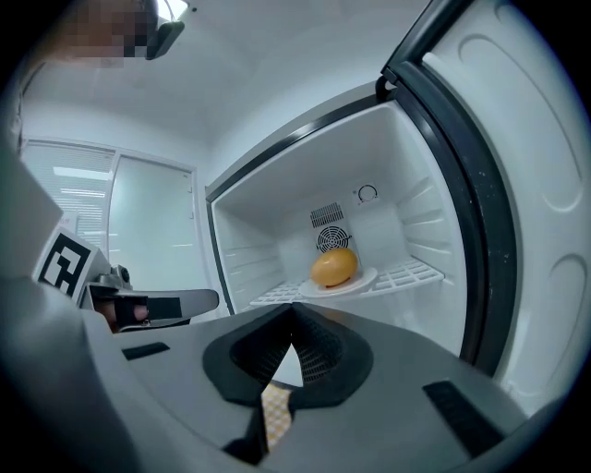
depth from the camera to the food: 22.9 cm
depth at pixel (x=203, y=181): 160.8 cm
